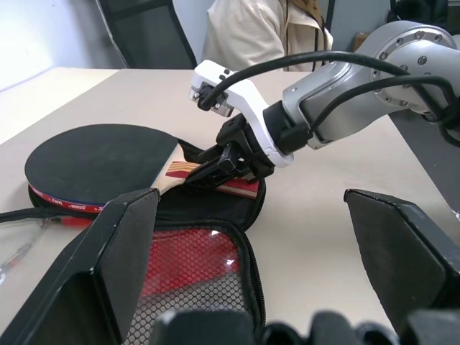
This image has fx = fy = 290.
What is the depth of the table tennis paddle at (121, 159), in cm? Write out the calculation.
Actual size ≈ 15.9 cm
Edges: (30, 187), (178, 143)
Size in the image = sqrt((178 - 30)^2 + (187 - 143)^2) = 154 px
Depth = focal length * actual size / size in the image = 290 * 15.9 / 154 = 29.9 cm
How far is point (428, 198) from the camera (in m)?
0.307
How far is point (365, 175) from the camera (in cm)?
34.1
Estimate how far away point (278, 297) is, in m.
0.213
